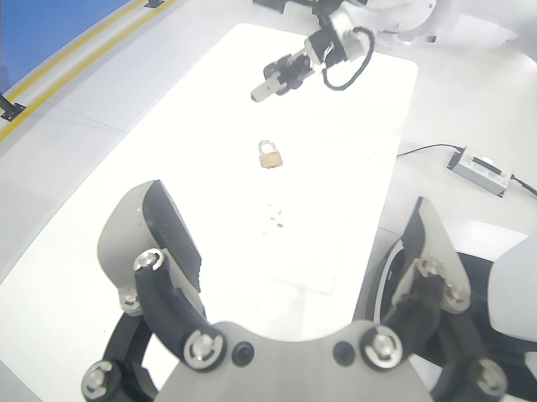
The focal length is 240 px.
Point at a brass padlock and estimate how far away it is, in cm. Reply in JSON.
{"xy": [269, 160], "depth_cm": 50.3}
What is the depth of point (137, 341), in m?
0.08
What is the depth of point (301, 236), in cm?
42.7
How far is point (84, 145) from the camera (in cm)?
129.8
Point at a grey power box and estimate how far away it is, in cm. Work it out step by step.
Location: (478, 169)
Edge pixels: (453, 155), (508, 185)
Apparent size = √((508 − 453)² + (185 − 155)²) = 63 px
Real size ≈ 28.1 cm
Distance = focal length × real size / apparent size = 240 × 28.1 / 63 = 107.0 cm
